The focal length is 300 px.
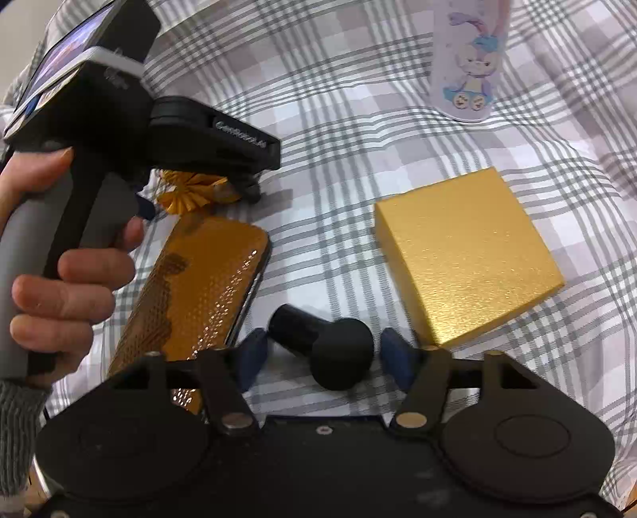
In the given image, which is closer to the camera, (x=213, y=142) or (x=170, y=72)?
(x=213, y=142)

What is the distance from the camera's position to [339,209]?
198 mm

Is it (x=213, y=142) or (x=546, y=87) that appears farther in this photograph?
(x=546, y=87)

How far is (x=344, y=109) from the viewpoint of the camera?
24.5 centimetres

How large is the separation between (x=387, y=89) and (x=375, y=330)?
227mm

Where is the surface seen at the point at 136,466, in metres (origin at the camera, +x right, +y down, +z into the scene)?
(-0.034, 0.037, 0.036)

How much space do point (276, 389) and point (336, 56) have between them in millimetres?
300

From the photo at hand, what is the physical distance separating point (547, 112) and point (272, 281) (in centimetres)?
29.3

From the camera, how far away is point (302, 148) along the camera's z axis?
23.4cm

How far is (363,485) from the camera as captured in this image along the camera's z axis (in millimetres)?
40

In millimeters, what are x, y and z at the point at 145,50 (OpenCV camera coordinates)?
(-85, -99, 93)

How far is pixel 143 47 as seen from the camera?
0.09m

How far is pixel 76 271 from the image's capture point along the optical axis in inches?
3.51

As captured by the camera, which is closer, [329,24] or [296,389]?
[296,389]

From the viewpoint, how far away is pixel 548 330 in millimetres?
135

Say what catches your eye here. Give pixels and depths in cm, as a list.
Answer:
- lavender printed bottle [470, 64]: 17.2 cm
- orange glossy case [199, 287]: 17.1 cm
- gold box [470, 255]: 13.6 cm

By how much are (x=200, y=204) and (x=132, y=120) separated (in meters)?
0.11

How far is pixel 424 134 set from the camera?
0.22m
